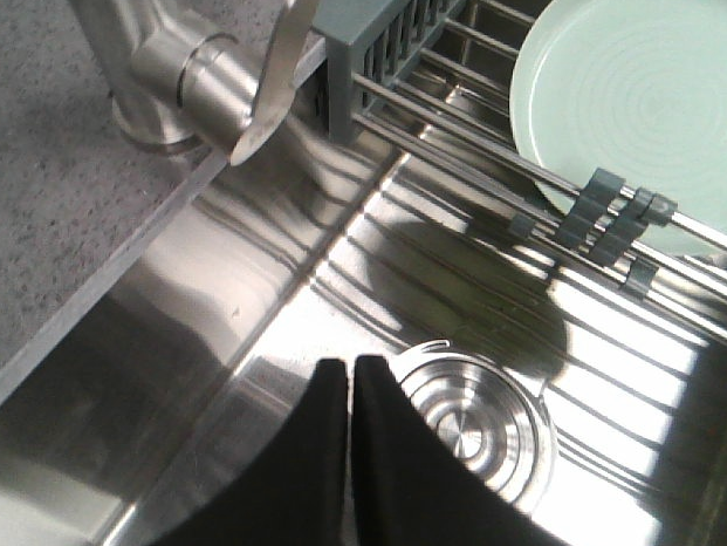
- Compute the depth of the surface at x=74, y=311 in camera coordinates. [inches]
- 9.5 inches.
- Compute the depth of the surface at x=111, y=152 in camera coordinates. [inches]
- 10.6 inches.
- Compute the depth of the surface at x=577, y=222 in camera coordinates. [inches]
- 12.4 inches.
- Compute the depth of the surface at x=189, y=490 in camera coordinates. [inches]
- 15.8 inches.
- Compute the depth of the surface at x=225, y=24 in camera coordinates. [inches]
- 12.6 inches.
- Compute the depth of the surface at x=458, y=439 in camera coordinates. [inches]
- 16.9 inches.
